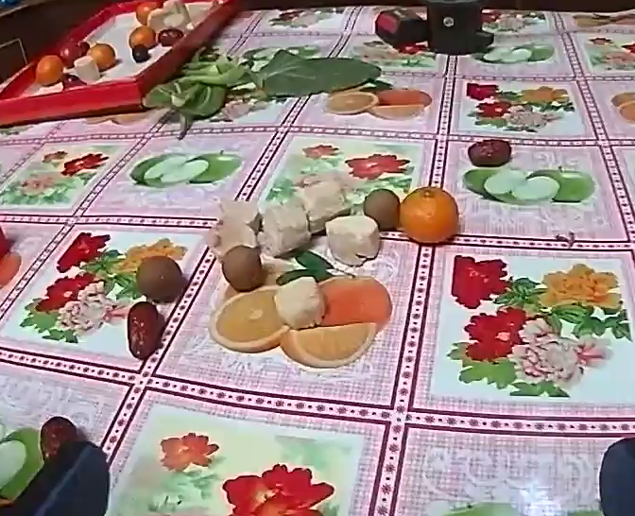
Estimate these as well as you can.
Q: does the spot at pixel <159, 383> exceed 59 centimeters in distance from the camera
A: No
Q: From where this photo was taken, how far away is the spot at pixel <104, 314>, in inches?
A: 12.1 inches
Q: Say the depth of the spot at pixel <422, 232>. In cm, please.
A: 31.4 centimeters
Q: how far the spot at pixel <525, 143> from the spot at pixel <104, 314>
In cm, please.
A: 30.8 centimeters
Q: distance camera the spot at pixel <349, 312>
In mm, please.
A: 289 millimeters
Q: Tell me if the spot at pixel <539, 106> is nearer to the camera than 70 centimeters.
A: Yes
